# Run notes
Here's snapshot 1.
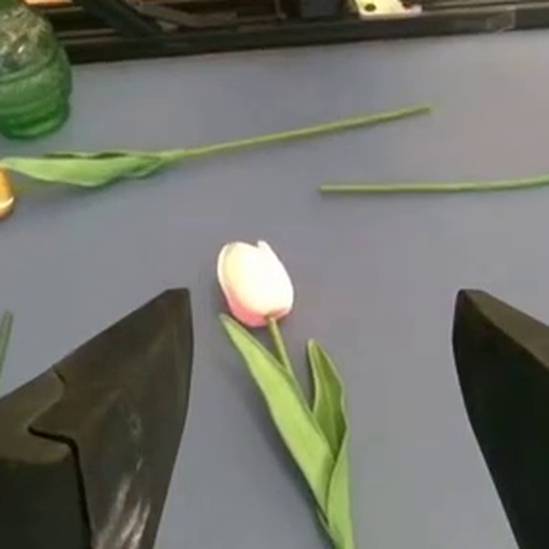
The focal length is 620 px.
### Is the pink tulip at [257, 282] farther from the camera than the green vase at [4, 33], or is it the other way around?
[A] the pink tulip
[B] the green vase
B

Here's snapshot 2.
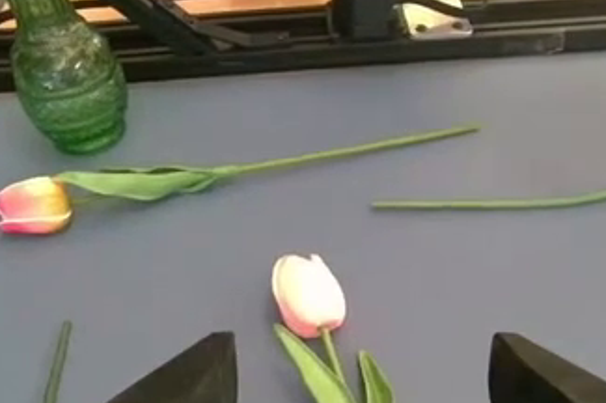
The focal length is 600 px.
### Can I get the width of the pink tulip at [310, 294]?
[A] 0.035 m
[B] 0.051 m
A

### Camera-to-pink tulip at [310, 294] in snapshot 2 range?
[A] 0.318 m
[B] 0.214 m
A

